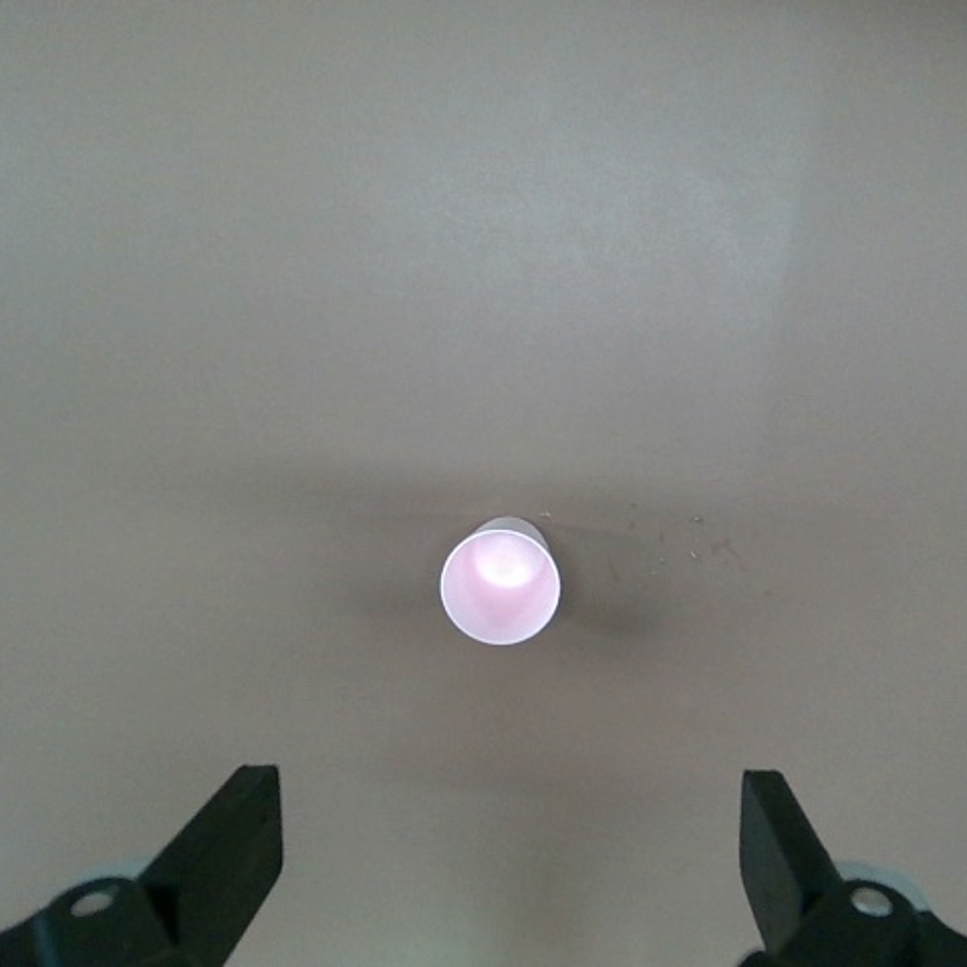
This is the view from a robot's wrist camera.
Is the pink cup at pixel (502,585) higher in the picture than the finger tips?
Yes.

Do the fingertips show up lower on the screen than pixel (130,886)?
No.

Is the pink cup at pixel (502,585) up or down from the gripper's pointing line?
Down.

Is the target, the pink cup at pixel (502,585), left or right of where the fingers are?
Left.

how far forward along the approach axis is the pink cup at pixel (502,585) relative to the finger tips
16.2 inches.

